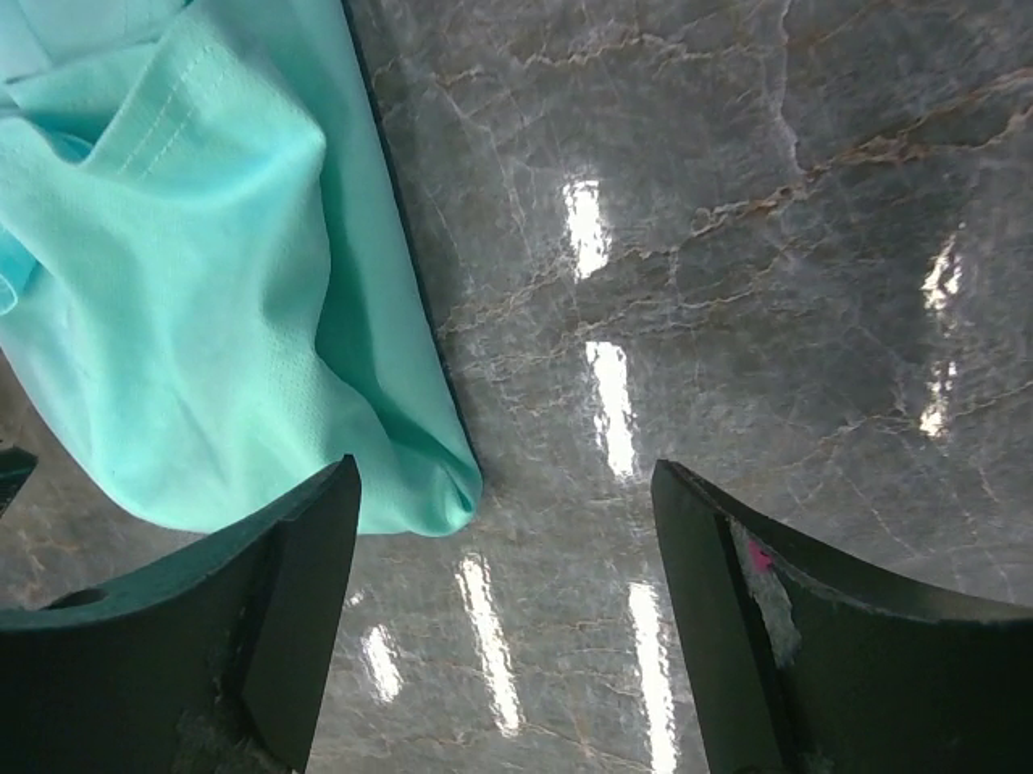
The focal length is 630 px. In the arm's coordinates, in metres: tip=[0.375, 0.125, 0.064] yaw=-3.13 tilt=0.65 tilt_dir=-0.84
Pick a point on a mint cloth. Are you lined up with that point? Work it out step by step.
Mint cloth: at (217, 331)
Going straight down, the gripper lands at: (579, 400)
Error right in the image ≈ -0.111 m
Error up in the image ≈ 0.017 m
Image right, in the arm's axes = (cos(yaw), sin(yaw)) = (cos(-3.13), sin(-3.13)) = (-1.000, -0.012)
Image up, in the arm's axes = (-sin(yaw), cos(yaw)) = (0.012, -1.000)
Move = error right · image right + error up · image up = -0.111 · (-1.000, -0.012) + 0.017 · (0.012, -1.000) = (0.111, -0.016) m
New position = tip + move = (0.375, 0.125) + (0.111, -0.016) = (0.486, 0.109) m
Length of the move = √(0.111² + (-0.016)²) = 0.112 m
Lined up (within 0.02 m)? 0.112 ≥ 0.02, so no
